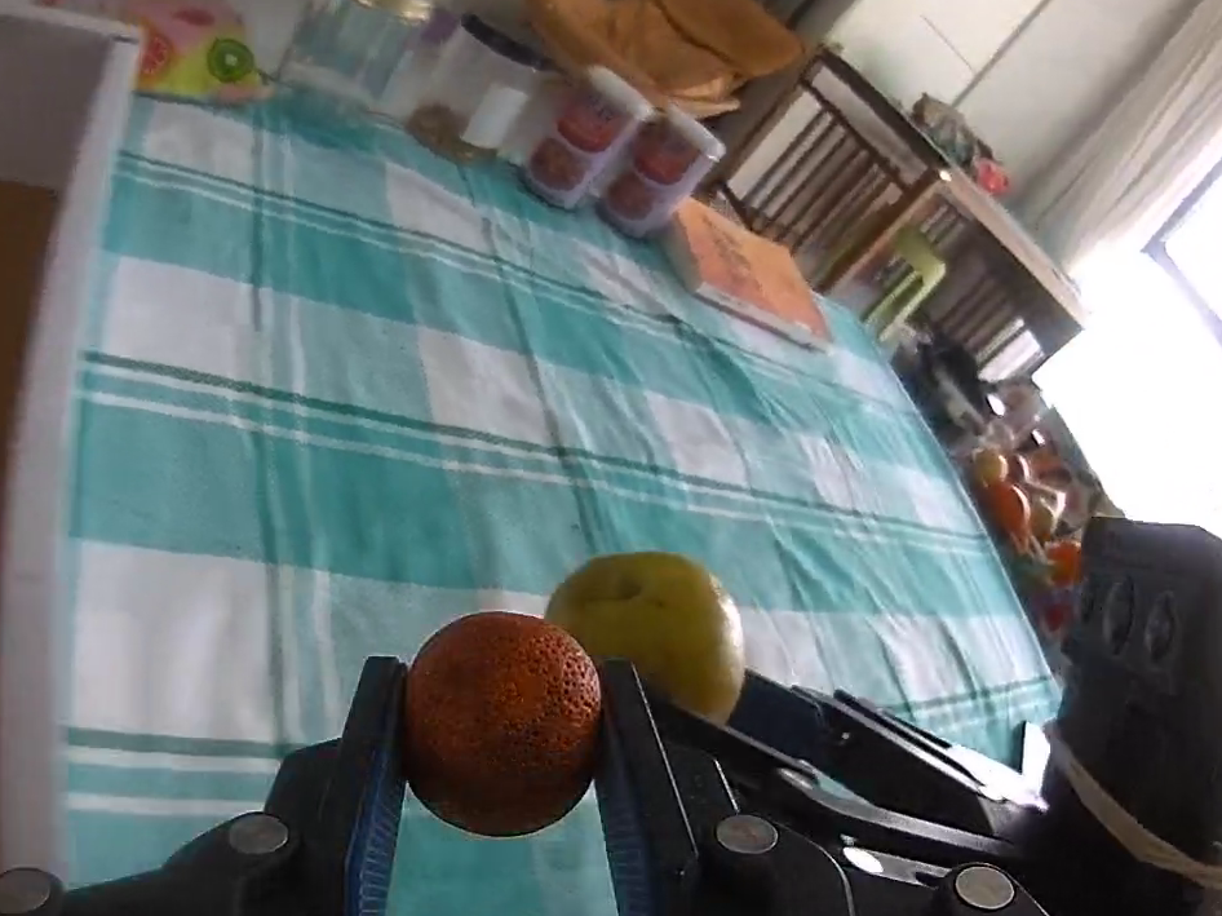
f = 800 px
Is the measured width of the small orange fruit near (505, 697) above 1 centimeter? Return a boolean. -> True
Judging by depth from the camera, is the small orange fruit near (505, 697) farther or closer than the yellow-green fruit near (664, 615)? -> Closer.
